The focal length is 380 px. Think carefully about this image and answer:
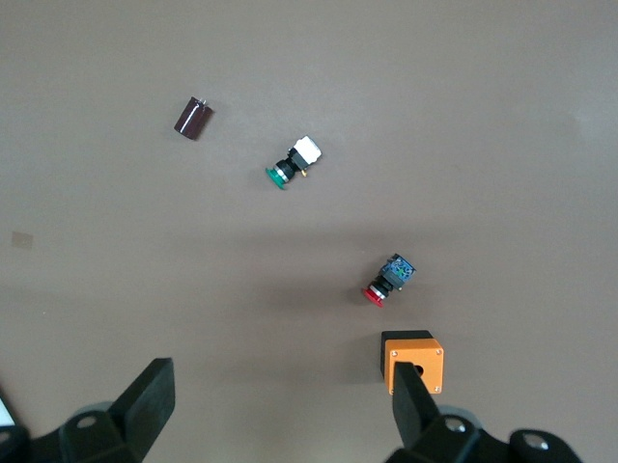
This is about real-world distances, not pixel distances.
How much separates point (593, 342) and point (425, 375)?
11.68 inches

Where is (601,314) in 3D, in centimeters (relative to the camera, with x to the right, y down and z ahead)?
(46.1, 13.1, 58.9)

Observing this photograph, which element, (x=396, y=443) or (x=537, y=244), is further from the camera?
(x=396, y=443)

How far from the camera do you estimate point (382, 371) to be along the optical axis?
59.5cm

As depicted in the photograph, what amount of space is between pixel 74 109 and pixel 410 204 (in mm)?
502

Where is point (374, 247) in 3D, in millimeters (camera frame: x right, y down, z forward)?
(95, 22, 566)

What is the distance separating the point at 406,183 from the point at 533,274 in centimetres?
24.9

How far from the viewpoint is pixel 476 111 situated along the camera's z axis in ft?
1.750

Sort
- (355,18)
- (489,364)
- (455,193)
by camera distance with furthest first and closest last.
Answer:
(489,364), (455,193), (355,18)

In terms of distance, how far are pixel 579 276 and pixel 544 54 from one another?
1.107 ft

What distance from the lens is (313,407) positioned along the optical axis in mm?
610

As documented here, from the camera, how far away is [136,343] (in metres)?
0.587

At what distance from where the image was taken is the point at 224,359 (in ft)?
1.947

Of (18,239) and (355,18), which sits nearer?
(355,18)

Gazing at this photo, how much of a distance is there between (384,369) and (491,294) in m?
0.205

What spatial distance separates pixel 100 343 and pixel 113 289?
9.3 centimetres

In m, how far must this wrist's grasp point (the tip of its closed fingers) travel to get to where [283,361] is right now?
0.457

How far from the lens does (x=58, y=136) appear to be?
0.530 m

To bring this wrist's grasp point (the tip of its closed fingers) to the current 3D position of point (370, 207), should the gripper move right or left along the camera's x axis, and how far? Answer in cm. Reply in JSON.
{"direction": "right", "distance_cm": 9.8}

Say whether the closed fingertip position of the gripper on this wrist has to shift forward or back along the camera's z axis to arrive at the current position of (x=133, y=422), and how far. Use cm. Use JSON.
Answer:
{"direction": "back", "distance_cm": 4.8}

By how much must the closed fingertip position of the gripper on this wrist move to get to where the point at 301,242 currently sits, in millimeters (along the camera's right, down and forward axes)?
(-4, -45, 399)

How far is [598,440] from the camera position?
2.057 ft

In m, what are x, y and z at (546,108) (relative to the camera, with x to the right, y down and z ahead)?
(0.339, -0.180, 0.534)

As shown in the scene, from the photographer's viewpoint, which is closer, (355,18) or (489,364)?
(355,18)

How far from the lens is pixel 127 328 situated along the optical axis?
22.91 inches

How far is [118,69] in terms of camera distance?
51.6cm

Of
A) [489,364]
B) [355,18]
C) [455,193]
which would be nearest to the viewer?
[355,18]
